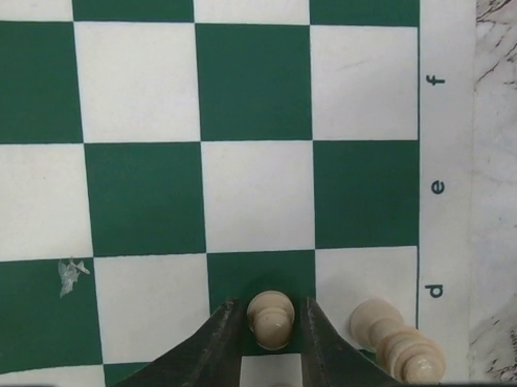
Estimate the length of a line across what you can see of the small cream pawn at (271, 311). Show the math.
Real size ≈ 1.9 cm
Endpoints: (271, 291), (271, 349)
Apparent size = 349 - 291 = 58 px
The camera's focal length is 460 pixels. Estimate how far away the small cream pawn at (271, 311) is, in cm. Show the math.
Depth = focal length · real size / apparent size = 460 · 1.9 / 58 = 15.1 cm
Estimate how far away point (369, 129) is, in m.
0.154
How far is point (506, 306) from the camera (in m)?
0.170
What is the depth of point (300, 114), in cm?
15.1
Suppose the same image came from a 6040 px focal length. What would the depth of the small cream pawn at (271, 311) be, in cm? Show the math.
Depth = focal length · real size / apparent size = 6040 · 1.9 / 58 = 197.9 cm
